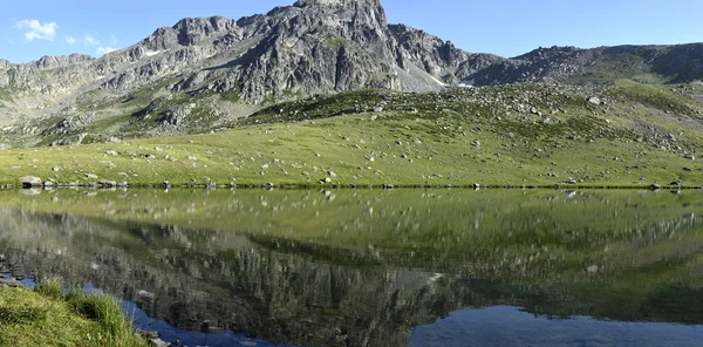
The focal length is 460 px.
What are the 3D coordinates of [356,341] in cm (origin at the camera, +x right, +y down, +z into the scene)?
(19, 620, 1684)

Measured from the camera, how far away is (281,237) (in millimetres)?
38938

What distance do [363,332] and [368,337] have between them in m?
0.41

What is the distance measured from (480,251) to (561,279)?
7941 mm

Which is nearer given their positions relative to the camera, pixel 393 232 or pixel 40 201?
pixel 393 232

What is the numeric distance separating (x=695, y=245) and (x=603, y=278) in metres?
20.9

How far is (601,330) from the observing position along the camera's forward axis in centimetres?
1902

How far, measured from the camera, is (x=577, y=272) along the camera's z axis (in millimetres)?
29688

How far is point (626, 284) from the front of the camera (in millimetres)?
27172

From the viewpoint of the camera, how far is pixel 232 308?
1992cm

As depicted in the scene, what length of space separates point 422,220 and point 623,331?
3321cm

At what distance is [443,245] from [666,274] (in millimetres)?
15123

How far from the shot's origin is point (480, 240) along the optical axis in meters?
40.0

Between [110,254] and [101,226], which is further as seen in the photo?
[101,226]

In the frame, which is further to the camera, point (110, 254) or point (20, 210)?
point (20, 210)

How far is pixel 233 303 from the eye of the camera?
20.7m

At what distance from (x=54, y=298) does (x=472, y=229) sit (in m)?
37.4

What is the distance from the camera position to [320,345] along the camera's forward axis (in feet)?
53.7

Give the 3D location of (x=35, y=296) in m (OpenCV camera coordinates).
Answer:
(-12.39, 4.81, 17.92)

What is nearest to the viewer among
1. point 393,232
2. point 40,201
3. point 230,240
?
point 230,240

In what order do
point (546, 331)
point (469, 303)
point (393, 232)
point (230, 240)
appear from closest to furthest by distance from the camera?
point (546, 331)
point (469, 303)
point (230, 240)
point (393, 232)

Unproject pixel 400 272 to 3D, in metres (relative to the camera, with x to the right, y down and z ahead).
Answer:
(2.97, 6.04, 27.86)

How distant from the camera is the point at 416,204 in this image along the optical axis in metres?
71.4
